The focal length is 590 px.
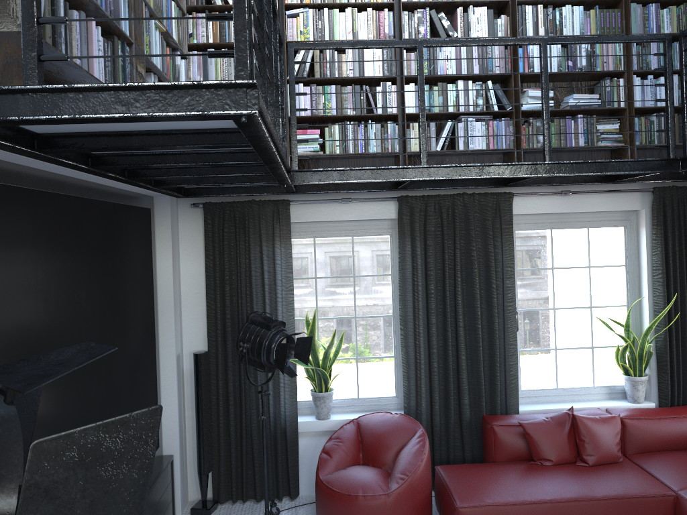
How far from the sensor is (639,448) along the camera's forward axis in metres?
4.50

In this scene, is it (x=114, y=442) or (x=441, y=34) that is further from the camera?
(x=441, y=34)

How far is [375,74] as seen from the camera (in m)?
4.57

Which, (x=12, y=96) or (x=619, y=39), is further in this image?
(x=619, y=39)

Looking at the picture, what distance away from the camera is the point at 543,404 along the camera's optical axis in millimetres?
4968

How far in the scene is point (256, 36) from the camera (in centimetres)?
213

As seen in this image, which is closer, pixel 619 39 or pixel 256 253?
pixel 619 39

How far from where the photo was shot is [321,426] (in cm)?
476

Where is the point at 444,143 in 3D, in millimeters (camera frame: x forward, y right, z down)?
(4643, 789, -702)

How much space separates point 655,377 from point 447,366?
1.79 metres

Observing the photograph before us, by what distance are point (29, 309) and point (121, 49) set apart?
1.19 m

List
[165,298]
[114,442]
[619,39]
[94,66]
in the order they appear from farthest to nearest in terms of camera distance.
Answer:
1. [165,298]
2. [619,39]
3. [94,66]
4. [114,442]

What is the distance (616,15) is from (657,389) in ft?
10.0

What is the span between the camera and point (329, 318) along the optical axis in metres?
4.94

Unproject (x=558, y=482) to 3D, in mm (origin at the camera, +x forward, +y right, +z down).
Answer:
(3989, 1443, 1670)

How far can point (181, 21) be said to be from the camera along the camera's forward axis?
3.81 metres

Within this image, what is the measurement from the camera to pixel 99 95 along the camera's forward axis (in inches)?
64.6

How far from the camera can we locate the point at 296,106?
4.54m

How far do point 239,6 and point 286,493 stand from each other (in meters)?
4.11

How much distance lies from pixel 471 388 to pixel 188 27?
3.58m

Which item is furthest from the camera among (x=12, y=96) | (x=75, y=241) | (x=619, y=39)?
(x=619, y=39)

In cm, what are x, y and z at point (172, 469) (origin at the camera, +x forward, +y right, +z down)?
(445, -128, 176)

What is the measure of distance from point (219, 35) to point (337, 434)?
3.16m
